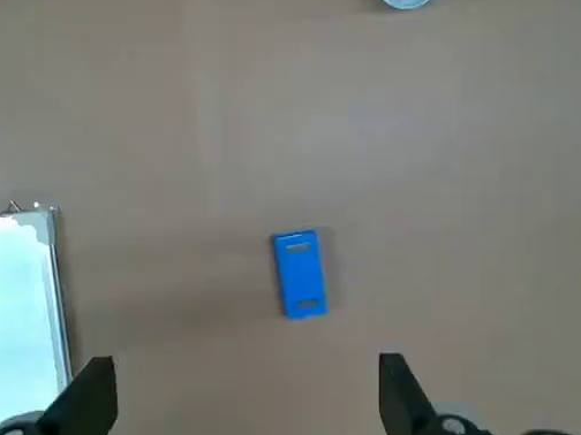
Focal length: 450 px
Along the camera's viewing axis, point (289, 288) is 22 in out.
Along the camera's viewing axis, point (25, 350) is 23 in out.
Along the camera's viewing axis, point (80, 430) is 5 in out.
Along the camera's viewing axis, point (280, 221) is 23 in out.
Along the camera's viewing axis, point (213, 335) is 24 in out.
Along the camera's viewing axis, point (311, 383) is 24 in out.
